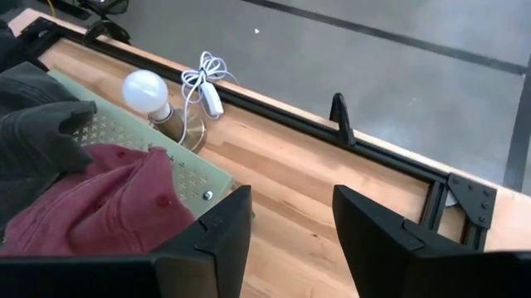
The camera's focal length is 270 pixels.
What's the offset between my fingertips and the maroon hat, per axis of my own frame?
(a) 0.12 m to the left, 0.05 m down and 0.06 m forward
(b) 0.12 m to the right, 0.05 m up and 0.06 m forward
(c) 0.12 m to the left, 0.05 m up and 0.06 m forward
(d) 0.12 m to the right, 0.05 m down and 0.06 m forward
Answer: a
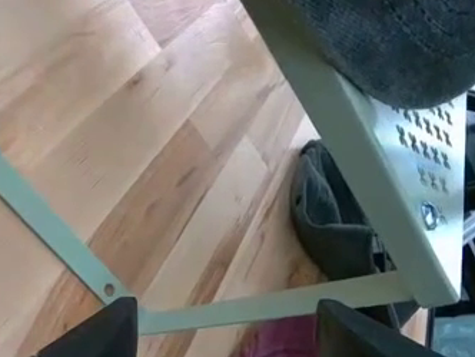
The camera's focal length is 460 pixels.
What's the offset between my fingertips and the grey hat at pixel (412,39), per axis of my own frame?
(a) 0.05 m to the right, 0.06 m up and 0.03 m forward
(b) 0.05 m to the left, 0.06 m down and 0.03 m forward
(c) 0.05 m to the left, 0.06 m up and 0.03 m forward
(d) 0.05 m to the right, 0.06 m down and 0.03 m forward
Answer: a
